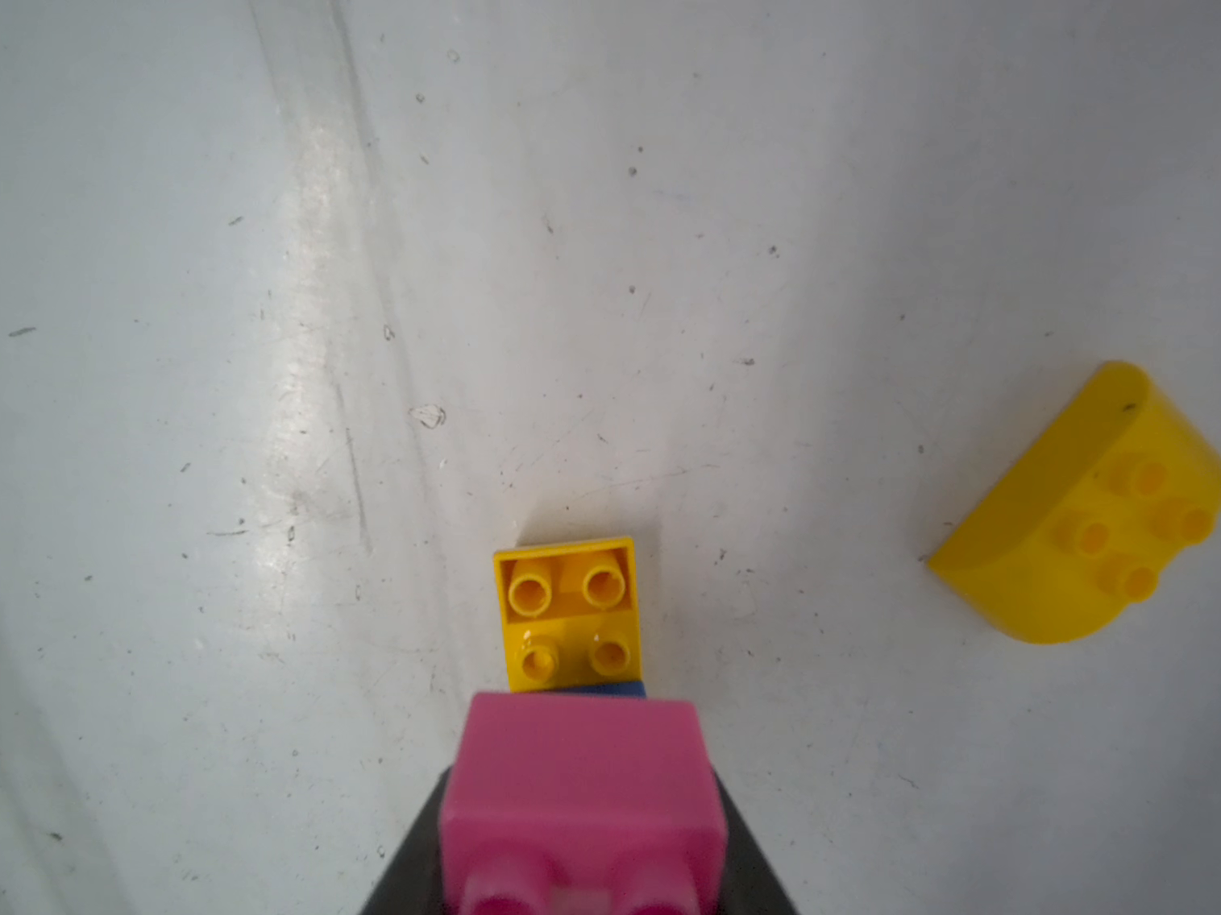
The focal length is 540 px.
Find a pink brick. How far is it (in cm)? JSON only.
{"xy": [580, 820], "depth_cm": 6.3}
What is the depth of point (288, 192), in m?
0.118
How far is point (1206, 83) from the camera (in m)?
0.122
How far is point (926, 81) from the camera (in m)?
0.119
